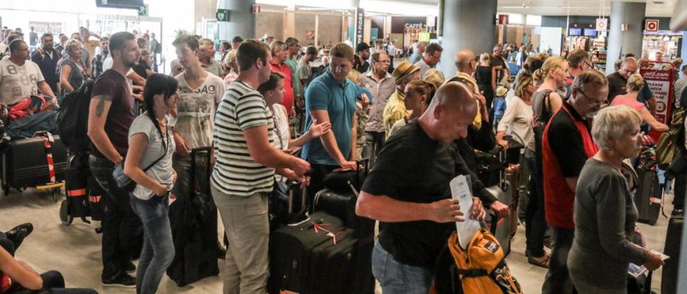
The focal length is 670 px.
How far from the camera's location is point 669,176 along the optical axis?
19.1 ft

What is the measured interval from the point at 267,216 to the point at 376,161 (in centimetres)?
120

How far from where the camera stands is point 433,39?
23812 mm

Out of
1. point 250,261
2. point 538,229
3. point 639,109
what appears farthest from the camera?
point 639,109

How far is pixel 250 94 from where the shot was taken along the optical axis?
3215 millimetres

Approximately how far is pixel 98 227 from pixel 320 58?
12.8m

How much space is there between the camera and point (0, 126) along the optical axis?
636 centimetres

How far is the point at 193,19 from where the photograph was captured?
92.0ft

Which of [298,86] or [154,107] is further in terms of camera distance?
[298,86]

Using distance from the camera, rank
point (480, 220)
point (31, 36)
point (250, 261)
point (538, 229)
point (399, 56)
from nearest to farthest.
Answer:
1. point (480, 220)
2. point (250, 261)
3. point (538, 229)
4. point (31, 36)
5. point (399, 56)

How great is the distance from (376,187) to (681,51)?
3403 cm

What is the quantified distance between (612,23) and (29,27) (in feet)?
69.1

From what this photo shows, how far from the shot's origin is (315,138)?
4355 mm

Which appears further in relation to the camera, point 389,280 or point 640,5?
point 640,5

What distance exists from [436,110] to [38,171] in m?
5.35

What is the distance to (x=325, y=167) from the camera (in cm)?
447

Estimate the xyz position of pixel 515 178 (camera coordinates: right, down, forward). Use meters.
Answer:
(1.37, 0.25, 5.31)

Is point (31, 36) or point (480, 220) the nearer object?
point (480, 220)

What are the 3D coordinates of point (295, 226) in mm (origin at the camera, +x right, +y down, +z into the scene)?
(-262, 433, 3656)

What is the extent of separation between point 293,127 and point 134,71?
217 cm

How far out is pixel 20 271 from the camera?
2.87 metres

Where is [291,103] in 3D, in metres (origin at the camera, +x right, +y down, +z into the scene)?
(-0.58, -0.49, 7.55)

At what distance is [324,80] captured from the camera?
4492mm
